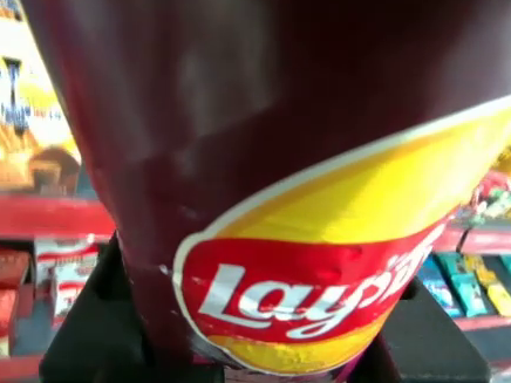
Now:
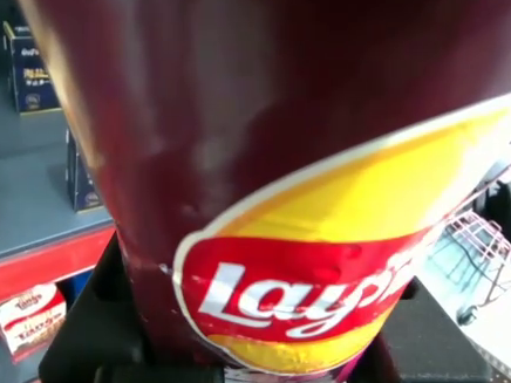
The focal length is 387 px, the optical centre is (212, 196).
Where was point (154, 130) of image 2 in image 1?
on the gripper
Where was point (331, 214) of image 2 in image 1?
moved
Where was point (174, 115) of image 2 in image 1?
on the gripper
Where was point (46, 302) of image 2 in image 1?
hidden
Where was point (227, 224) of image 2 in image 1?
moved
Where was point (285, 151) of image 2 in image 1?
on the gripper
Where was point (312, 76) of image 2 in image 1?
on the gripper
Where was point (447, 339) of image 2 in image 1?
on the gripper
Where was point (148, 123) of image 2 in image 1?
on the gripper
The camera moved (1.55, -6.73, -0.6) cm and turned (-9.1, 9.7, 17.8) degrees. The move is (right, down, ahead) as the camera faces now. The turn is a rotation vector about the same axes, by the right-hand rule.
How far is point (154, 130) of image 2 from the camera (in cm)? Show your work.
Match in image 1: it moves with the camera, so can't triangulate
Estimated depth ~ 4.2 cm
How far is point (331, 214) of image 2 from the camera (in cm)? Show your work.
Match in image 1: it moved, so can't triangulate
Estimated depth ~ 4.5 cm
